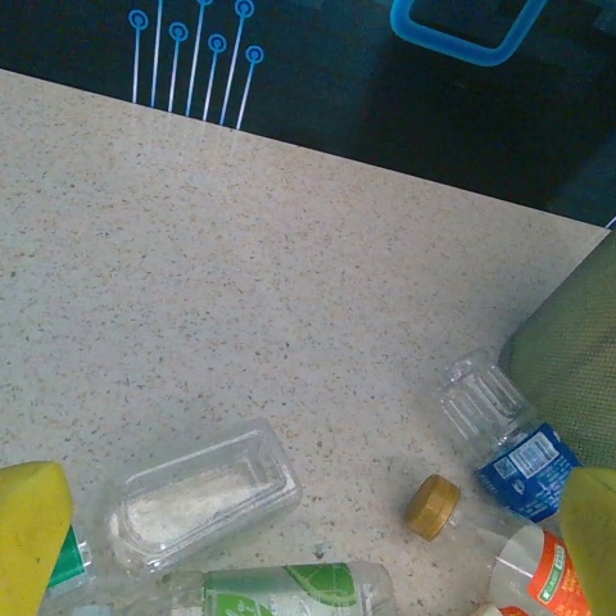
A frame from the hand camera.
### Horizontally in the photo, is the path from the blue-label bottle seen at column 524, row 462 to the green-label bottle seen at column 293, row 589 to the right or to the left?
left

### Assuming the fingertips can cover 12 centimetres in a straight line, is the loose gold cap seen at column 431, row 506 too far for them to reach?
yes

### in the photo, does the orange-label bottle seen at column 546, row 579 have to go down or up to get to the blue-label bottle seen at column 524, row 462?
up

